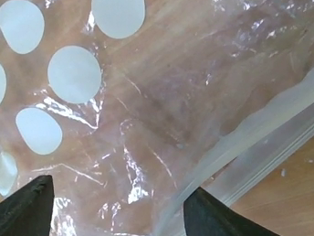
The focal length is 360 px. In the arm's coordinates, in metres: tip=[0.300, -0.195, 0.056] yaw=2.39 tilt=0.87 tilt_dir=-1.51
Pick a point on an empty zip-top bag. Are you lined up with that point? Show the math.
Empty zip-top bag: pixel (185, 78)
Spot straight below the gripper: (164, 167)
Gap right in the image ≈ 0.009 m
Gap up in the image ≈ 0.044 m
Image right, in the arm's axes = (cos(yaw), sin(yaw)) = (cos(2.39), sin(2.39)) = (-0.731, 0.683)
Image up, in the arm's axes = (-sin(yaw), cos(yaw)) = (-0.683, -0.731)
Move = gap right × image right + gap up × image up = 0.009 × (-0.731, 0.683) + 0.044 × (-0.683, -0.731) = (-0.037, -0.026) m
Target = tip + move = (0.300, -0.195) + (-0.037, -0.026) = (0.263, -0.221) m
Distance to move = √((-0.037)² + (-0.026)²) = 0.045 m
Lined up (within 0.02 m)? 0.045 ≥ 0.02, so no
